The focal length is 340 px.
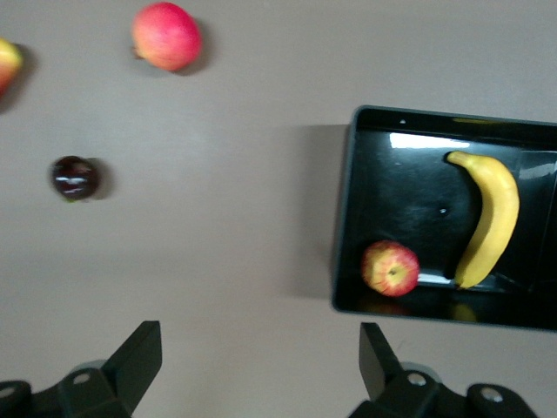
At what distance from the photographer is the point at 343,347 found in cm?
52.3

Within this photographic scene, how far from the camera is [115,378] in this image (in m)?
0.113

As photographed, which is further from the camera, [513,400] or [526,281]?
[526,281]

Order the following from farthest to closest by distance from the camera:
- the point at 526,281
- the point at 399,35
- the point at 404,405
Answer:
1. the point at 526,281
2. the point at 399,35
3. the point at 404,405

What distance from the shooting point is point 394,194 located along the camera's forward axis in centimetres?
48.1

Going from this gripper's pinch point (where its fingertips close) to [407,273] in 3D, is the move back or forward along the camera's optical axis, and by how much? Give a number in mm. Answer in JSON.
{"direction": "forward", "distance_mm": 267}

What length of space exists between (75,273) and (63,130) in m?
0.216

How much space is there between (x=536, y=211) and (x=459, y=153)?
14.7 centimetres

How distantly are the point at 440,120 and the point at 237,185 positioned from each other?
27.5 centimetres

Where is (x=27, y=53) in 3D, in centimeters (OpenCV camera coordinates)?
(-35.3, -22.1, 46.6)

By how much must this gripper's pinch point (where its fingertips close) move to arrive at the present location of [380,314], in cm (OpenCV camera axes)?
(13.0, 6.1, 24.1)

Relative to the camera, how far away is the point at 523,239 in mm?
485

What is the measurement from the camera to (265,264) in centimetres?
50.4

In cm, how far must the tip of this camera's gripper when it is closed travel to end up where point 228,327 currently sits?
38.3

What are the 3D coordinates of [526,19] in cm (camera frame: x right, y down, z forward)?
(32.2, -25.3, 44.0)

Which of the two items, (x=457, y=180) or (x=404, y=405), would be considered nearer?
(x=404, y=405)

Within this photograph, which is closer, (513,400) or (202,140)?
(513,400)

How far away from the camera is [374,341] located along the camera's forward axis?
0.426 ft

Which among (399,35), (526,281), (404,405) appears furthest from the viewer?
(526,281)

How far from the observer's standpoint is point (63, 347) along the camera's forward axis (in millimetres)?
537

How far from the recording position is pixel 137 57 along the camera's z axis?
1.404 feet

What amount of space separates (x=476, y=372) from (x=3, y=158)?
78.7cm

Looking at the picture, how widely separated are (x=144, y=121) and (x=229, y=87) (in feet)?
0.424

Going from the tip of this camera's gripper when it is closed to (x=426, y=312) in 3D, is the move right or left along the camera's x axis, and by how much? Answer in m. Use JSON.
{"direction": "right", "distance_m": 0.192}

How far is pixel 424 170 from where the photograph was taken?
474 mm

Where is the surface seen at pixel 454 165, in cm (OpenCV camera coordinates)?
(24.4, -6.7, 47.1)

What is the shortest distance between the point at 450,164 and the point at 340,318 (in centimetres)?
27.6
